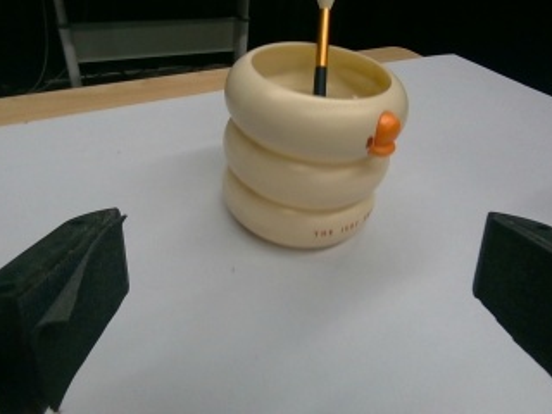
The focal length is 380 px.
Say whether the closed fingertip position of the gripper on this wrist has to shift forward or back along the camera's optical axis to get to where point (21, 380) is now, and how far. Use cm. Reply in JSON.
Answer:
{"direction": "back", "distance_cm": 5.5}

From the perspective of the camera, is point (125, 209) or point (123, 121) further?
point (123, 121)

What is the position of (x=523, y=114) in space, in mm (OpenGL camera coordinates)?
(291, 109, -448)

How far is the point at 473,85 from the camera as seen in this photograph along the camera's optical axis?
500 millimetres

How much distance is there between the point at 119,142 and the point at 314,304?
0.681 ft

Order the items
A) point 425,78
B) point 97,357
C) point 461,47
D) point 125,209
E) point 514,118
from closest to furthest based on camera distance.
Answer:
point 97,357
point 125,209
point 514,118
point 425,78
point 461,47

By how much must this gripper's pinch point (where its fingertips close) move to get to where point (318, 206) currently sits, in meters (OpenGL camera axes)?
(0.018, 0.008, -0.095)

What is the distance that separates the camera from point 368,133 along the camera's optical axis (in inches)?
7.15

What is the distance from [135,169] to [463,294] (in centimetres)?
23.9

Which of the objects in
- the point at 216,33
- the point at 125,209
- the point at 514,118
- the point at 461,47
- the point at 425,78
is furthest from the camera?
the point at 216,33

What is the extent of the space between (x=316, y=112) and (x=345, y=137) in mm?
18

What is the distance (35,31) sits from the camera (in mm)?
1349

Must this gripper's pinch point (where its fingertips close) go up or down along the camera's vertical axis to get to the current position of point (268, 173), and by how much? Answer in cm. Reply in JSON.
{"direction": "up", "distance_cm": 2.6}

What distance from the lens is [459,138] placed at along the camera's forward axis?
0.380 m

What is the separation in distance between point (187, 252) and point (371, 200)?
0.120 metres

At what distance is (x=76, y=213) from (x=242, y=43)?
1664 millimetres

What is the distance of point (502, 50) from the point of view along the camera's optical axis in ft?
3.487

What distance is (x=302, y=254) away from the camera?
0.236 metres

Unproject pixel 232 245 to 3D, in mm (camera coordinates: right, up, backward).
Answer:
(-28, -24, -234)

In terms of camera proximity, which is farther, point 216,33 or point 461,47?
point 216,33

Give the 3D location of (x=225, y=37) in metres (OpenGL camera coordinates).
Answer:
(-0.238, 0.790, -1.729)

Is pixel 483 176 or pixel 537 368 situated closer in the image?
pixel 537 368

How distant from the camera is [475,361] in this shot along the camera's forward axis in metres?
0.195

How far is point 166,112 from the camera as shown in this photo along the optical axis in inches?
13.76

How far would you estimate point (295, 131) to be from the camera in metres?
0.180

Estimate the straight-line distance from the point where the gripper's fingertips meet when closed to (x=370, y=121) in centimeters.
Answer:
9.1

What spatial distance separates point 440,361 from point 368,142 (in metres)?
0.117
